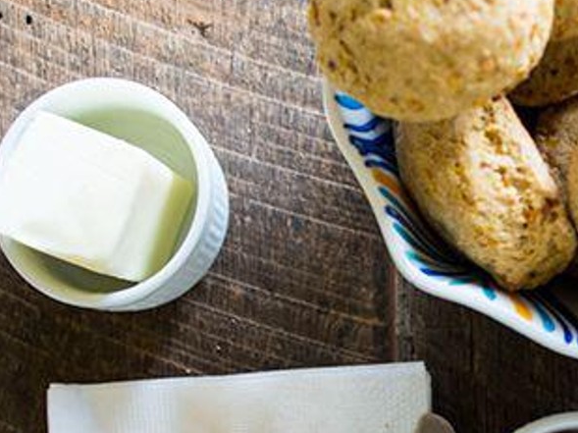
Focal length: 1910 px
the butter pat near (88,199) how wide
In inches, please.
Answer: 2.3 inches
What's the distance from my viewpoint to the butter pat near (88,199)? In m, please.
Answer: 0.596 metres
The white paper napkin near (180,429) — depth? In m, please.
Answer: 0.654 metres
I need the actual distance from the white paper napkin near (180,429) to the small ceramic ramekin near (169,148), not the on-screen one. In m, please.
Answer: 0.096 metres
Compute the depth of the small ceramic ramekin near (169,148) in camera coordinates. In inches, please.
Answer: 25.1 inches
